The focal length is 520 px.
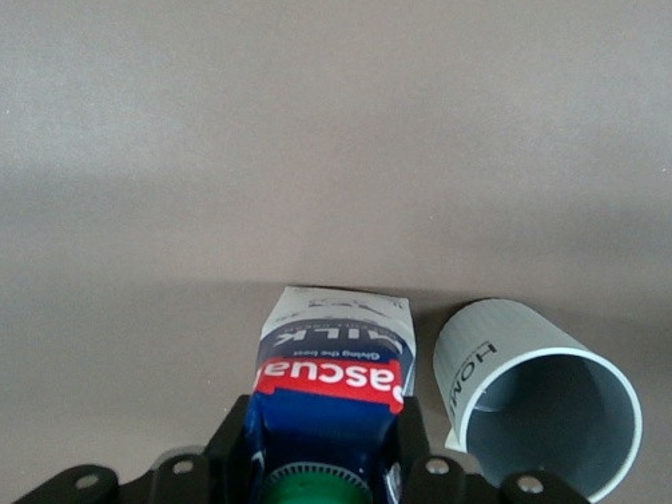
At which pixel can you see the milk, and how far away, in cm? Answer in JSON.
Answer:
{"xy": [334, 384], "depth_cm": 14.4}

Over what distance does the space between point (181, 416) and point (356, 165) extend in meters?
0.191

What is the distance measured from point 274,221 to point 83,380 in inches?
6.20

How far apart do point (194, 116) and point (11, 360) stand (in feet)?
0.623

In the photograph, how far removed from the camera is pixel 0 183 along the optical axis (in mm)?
310

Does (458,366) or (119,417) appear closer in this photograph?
(458,366)

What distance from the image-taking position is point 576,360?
0.283 meters

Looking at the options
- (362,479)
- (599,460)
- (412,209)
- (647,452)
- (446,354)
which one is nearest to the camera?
(362,479)

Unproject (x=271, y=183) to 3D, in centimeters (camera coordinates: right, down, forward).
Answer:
(-3.7, -4.0, 30.5)

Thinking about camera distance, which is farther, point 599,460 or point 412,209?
point 412,209

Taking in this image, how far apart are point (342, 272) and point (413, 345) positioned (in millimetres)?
80

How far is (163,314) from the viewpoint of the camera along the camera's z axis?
320 mm

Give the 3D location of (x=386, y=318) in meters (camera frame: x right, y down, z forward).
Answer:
(0.026, 0.034, 0.264)

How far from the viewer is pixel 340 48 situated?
0.291 m

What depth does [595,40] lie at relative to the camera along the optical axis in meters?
0.286

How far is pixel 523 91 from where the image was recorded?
0.957 feet

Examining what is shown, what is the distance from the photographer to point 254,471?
14.1 cm

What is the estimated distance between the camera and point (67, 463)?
0.338 meters
